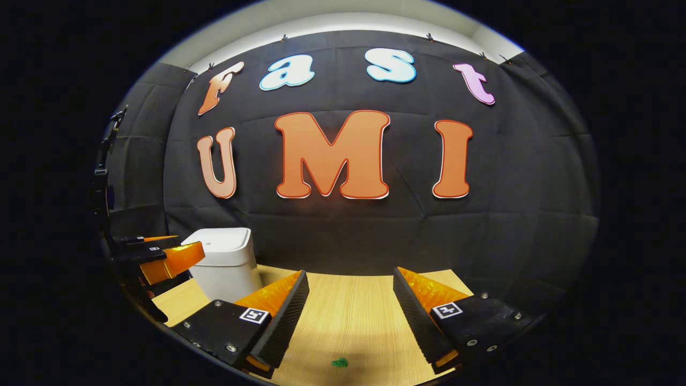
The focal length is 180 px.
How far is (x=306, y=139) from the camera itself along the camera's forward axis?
475 mm

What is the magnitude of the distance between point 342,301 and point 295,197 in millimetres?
402

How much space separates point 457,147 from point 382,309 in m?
0.591

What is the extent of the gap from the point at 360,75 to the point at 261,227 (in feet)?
2.280

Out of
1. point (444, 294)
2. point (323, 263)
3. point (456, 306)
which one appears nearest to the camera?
point (456, 306)

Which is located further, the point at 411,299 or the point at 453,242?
the point at 453,242

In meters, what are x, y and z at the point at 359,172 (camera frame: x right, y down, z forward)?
(0.044, -0.079, 0.483)

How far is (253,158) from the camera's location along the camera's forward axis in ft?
1.703

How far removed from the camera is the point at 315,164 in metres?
0.491

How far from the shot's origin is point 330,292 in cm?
49.3

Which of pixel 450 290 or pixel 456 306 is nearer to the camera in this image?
pixel 456 306

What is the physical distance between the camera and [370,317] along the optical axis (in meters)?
0.360

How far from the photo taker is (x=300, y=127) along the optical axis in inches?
18.40

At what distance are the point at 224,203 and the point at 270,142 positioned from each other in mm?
346

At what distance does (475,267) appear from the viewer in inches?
20.11

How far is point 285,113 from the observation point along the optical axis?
475 millimetres

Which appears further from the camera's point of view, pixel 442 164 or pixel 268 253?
pixel 268 253

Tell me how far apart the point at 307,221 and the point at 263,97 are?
20.75 inches

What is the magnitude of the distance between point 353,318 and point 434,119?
0.692m

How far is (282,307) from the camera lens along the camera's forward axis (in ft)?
0.264

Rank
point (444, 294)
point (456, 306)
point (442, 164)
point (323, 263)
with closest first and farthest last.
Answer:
1. point (456, 306)
2. point (444, 294)
3. point (442, 164)
4. point (323, 263)

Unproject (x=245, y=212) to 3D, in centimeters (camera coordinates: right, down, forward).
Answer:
(-37.0, 6.2, 57.5)

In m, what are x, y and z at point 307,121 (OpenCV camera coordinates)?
(-0.107, -0.256, 0.462)
